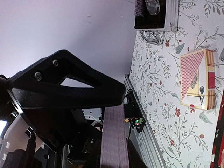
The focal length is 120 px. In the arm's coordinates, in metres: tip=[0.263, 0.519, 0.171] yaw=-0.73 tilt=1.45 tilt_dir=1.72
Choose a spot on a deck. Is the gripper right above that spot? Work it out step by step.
Deck: at (114, 136)
Going straight down, the gripper lands at: (222, 121)
Error right in the picture ≈ 0.025 m, ignoring height (the point only appears left of the landing spot because of the viewpoint)
Error up in the picture ≈ 0.012 m, ignoring height (the point only appears below the landing spot because of the viewpoint)
Picture right, in the arm's axes = (cos(yaw), sin(yaw)) = (cos(-0.73), sin(-0.73)) = (0.745, -0.667)
Picture up, in the arm's axes = (-sin(yaw), cos(yaw)) = (0.667, 0.745)
Move = error right * picture right + error up * picture up = 0.025 * (0.745, -0.667) + 0.012 * (0.667, 0.745) = (0.027, -0.008) m
New position = tip + move = (0.263, 0.519) + (0.027, -0.008) = (0.290, 0.511) m
Length of the move = sqrt(0.027^2 + (-0.008)^2) = 0.028 m
Lined up (within 0.02 m)? 0.028 >= 0.02, so no
